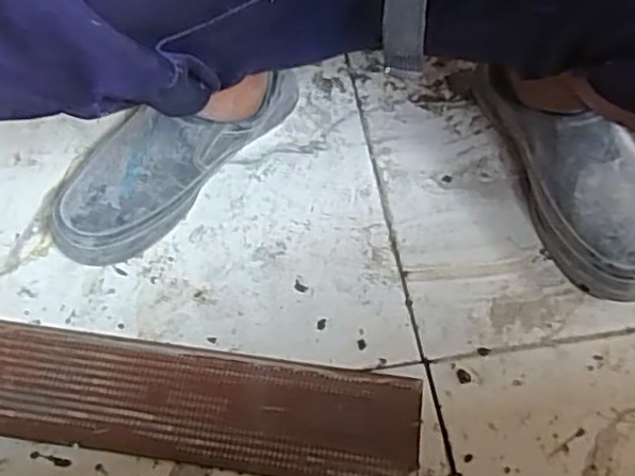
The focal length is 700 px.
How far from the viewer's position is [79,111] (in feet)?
1.145

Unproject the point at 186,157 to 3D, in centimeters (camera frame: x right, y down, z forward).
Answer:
(-11.1, -6.9, 58.8)

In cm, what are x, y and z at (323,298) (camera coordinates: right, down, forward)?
(0.5, 5.1, 59.0)

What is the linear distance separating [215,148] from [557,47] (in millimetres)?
318

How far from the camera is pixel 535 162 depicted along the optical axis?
1.960 feet

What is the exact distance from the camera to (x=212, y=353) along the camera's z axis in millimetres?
560

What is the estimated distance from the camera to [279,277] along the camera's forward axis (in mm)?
599

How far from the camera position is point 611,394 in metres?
0.548

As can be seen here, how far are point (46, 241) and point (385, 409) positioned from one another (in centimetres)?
33.0

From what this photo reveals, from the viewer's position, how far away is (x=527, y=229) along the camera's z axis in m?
0.618

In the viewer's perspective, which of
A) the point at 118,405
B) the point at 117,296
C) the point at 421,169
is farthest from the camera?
the point at 421,169

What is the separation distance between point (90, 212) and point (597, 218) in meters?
0.410

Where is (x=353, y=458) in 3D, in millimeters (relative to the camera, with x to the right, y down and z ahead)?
(26, 161, 519)

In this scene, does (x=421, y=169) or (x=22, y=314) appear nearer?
(x=22, y=314)

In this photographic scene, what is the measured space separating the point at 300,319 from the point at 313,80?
0.259 m

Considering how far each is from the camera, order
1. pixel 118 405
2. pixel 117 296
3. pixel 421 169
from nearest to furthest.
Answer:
pixel 118 405 < pixel 117 296 < pixel 421 169

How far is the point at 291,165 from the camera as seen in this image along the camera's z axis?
656mm

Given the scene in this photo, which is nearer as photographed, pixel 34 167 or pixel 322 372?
pixel 322 372

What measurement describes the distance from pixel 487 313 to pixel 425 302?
5.0cm

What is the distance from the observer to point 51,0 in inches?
10.32

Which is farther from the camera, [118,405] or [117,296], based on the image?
[117,296]

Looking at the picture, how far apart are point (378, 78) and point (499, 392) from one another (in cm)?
33.1

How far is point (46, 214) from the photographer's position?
2.074ft
